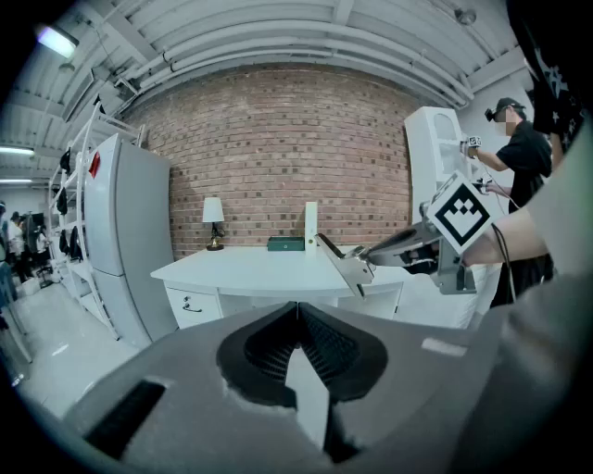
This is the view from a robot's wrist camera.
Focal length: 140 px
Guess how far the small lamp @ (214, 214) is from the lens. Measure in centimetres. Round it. 90 centimetres
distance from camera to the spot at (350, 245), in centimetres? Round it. 111 centimetres
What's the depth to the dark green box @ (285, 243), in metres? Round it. 0.93 metres
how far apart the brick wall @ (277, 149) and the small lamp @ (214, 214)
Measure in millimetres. 680 millimetres
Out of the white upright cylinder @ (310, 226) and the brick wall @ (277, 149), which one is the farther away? the brick wall
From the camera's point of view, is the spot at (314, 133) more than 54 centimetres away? yep
